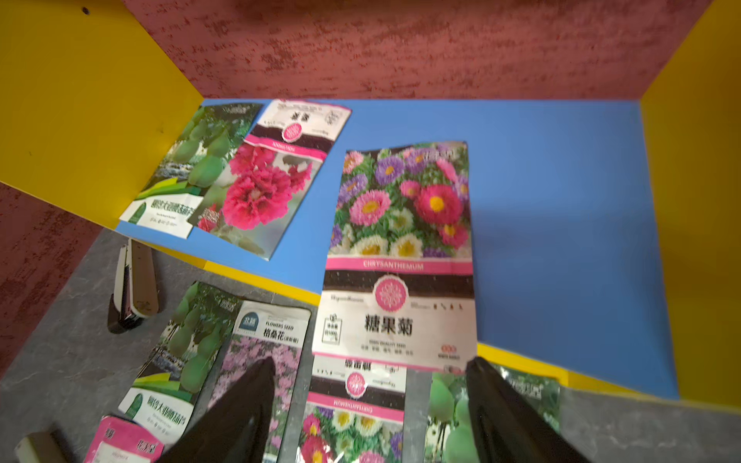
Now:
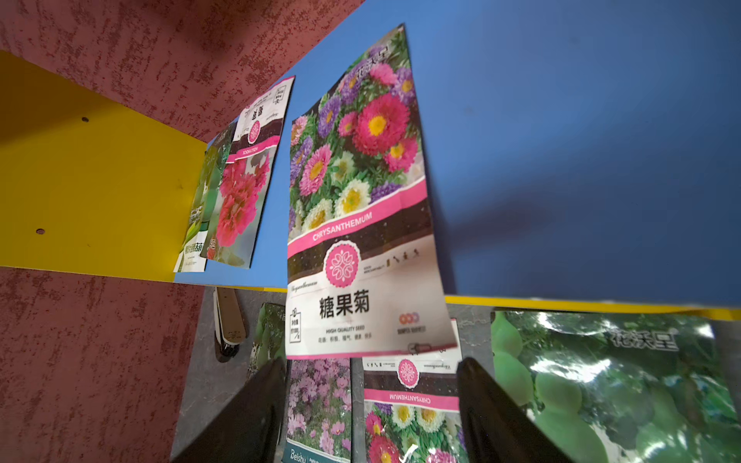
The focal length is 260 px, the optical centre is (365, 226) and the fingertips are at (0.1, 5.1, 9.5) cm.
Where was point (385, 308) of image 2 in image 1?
[428, 337]
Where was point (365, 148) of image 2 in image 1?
[424, 215]
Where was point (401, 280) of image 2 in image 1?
[445, 322]
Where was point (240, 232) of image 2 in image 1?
[263, 222]
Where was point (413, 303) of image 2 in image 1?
[452, 340]
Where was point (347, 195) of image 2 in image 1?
[403, 243]
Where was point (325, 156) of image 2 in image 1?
[381, 200]
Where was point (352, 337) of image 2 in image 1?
[392, 350]
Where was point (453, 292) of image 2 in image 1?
[480, 339]
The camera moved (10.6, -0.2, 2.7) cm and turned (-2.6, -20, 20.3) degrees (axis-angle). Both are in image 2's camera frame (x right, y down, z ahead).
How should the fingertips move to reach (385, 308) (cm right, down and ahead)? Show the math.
Same point in image 1: (428, 337)
Lens distortion: small
Without the rotation = (428, 337) rotated by (2.6, 20, -20.3) degrees = (576, 292)
Shift in x = 576 - 385 = 191 px
Pixels from centre = 576 - 365 = 211 px
Depth = (focal length * move right - pixels from centre * move ahead) / shift = (260 * 10.6 - 211 * 2.7) / 191 = (2756 - 569.7) / 191 = 2186.3 / 191 = 11.4 cm
Right of the camera: about 0.9 cm
Down from the camera: about 3.4 cm
Offset = (right, down, depth) - fingertips = (0.9, 3.4, 11.4) - (0.1, 5.1, 9.5) = (0.8, -1.7, 1.9) cm
Between the fingers? no
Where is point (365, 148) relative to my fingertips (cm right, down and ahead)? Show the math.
Same point in image 1: (424, 215)
Lens distortion: small
Without the rotation = (424, 215) rotated by (2.6, 20, -20.3) degrees = (519, 160)
Shift in x = 519 - 365 = 154 px
Pixels from centre = 519 - 365 = 154 px
Depth = (focal length * move right - pixels from centre * move ahead) / shift = (260 * 10.6 - 154 * 2.7) / 154 = (2756 - 415.8) / 154 = 2340.2 / 154 = 15.2 cm
Right of the camera: about 0.0 cm
Down from the camera: about -4.3 cm
Offset = (right, down, depth) - fingertips = (0.0, -4.3, 15.2) - (0.1, 5.1, 9.5) = (-0.1, -9.4, 5.7) cm
Between the fingers? no
